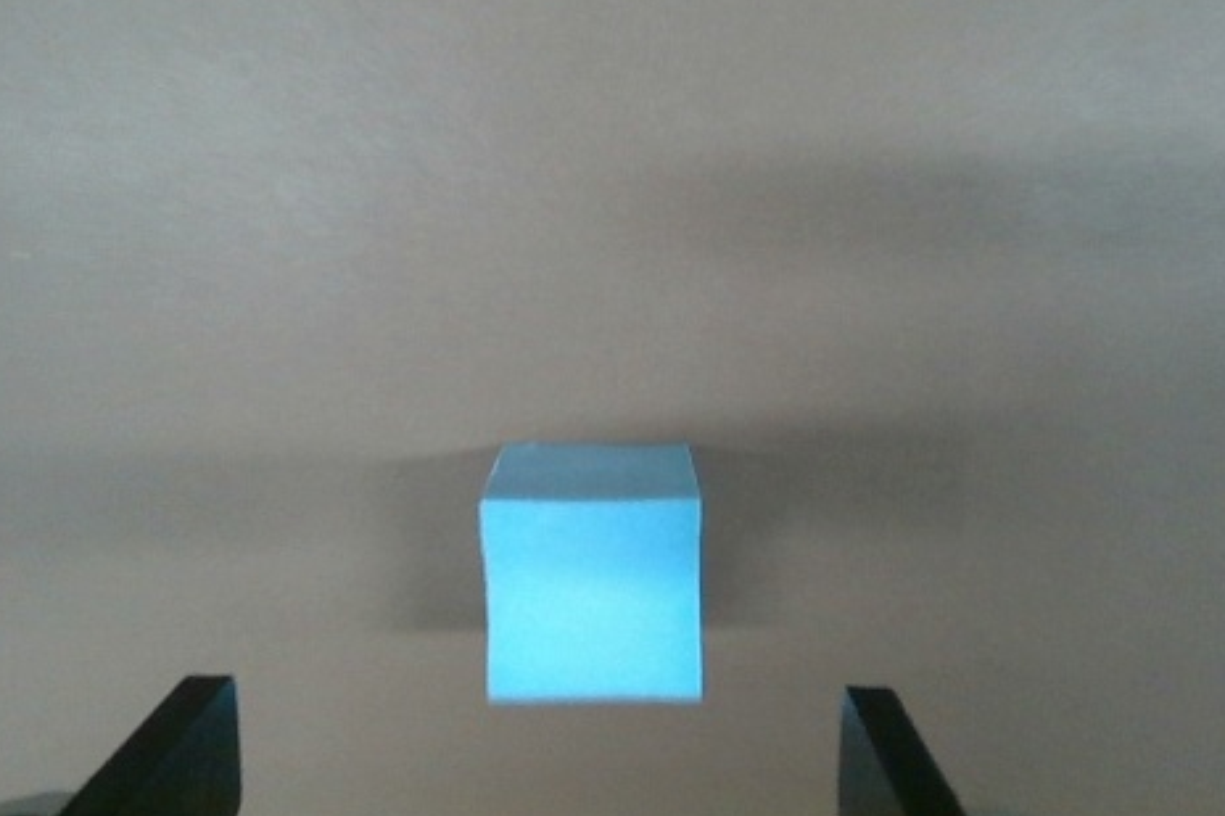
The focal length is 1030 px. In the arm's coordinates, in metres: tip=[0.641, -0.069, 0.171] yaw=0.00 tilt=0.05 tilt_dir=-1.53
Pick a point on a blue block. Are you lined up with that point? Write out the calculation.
Blue block: at (590, 577)
Where the gripper would land: (566, 527)
Error right in the picture ≈ 0.006 m
Error up in the picture ≈ -0.014 m
Picture right, in the arm's axes = (cos(yaw), sin(yaw)) = (cos(0.00), sin(0.00)) = (1.000, 0.000)
Picture up, in the arm's axes = (-sin(yaw), cos(yaw)) = (0.000, 1.000)
Move = error right × picture right + error up × picture up = 0.006 × (1.000, 0.000) + (-0.014) × (0.000, 1.000) = (0.006, -0.014) m
Target = tip + move = (0.641, -0.069) + (0.006, -0.014) = (0.647, -0.083) m
Distance to move = √(0.006² + (-0.014)²) = 0.015 m
Lined up (within 0.02 m)? 0.015 < 0.02, so yes
